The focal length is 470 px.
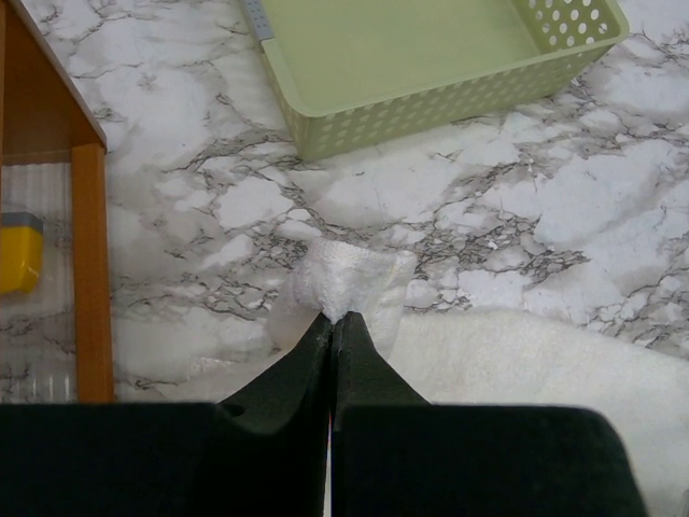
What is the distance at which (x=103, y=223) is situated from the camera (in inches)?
12.96

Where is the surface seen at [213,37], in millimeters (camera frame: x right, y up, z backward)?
(-112, 191, -406)

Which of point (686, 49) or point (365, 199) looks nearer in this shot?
point (365, 199)

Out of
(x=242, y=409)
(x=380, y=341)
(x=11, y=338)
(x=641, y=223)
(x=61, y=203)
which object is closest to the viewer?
(x=242, y=409)

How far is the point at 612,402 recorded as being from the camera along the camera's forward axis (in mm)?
368

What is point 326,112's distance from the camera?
30.9 cm

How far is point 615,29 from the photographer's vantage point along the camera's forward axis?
37.5cm

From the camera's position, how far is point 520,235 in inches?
15.71

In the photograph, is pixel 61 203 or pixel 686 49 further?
pixel 686 49

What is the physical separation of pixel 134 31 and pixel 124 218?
0.166 meters

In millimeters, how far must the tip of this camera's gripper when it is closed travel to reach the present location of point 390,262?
27

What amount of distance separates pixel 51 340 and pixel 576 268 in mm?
411

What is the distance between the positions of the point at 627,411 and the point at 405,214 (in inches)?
9.52

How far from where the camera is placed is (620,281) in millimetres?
402

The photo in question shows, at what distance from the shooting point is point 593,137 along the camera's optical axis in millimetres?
441

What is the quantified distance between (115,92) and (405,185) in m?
0.246

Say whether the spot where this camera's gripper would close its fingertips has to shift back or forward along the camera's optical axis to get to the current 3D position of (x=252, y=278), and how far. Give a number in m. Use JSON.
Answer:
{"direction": "forward", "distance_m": 0.204}

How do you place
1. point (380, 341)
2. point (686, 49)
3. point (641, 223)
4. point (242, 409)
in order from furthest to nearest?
point (686, 49) > point (641, 223) > point (380, 341) > point (242, 409)

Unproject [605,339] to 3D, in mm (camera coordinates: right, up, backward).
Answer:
(220, -69, -383)

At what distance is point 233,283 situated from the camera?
350 millimetres

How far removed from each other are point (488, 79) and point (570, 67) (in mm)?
91

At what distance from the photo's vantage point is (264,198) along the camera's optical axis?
37.2 centimetres

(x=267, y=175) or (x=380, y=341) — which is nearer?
(x=380, y=341)

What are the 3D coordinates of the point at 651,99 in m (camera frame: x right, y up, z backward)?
(0.316, 0.163, -0.466)

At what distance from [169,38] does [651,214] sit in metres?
0.461

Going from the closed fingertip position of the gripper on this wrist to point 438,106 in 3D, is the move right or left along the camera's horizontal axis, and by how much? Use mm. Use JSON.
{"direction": "right", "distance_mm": 77}

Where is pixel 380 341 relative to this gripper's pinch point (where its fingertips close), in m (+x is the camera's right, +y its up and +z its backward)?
(0.015, -0.008, -0.007)
